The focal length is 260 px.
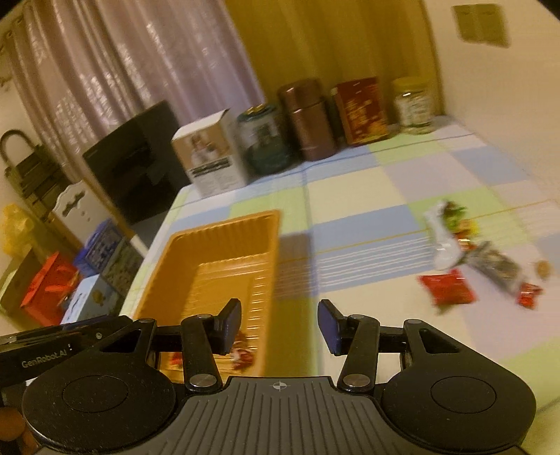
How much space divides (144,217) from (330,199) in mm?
800

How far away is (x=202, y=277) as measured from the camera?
0.448 meters

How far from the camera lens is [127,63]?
1.127 m

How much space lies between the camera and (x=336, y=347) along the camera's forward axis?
95 mm

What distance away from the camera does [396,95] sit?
1.754 ft

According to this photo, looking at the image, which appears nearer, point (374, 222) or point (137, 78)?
point (374, 222)

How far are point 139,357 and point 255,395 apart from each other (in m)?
0.036

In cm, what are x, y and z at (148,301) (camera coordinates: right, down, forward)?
(-19.6, 8.9, 35.5)

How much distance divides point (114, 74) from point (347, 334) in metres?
1.826

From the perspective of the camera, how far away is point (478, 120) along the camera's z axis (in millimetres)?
446

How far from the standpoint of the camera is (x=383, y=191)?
1.486ft

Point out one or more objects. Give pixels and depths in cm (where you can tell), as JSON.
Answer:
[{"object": "white packet", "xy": [442, 240], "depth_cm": 30.3}, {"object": "dark packet", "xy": [496, 268], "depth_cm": 23.7}, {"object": "small red candy", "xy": [529, 294]}, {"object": "red packet", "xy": [446, 289], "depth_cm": 24.3}]

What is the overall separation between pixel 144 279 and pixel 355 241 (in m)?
0.429

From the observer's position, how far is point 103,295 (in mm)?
749

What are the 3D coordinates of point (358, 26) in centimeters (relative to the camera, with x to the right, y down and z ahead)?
(20.2, -54.3, 46.9)

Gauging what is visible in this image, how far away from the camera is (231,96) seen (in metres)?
1.339

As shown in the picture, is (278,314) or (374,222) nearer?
(278,314)
